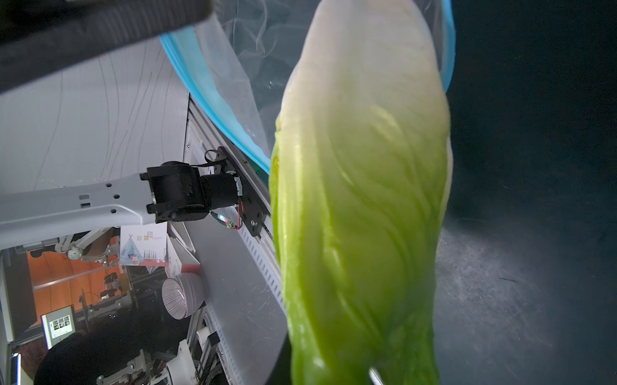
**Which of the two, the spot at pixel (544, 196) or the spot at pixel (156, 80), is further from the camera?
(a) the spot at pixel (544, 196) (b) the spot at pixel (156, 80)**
(b)

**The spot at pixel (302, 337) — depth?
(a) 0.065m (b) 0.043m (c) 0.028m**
(a)

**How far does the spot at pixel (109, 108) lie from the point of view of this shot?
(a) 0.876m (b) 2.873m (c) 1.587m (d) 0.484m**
(d)

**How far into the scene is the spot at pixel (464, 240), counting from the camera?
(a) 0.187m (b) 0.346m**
(a)

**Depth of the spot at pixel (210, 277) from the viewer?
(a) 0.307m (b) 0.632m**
(b)

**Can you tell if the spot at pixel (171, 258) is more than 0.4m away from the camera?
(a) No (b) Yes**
(b)

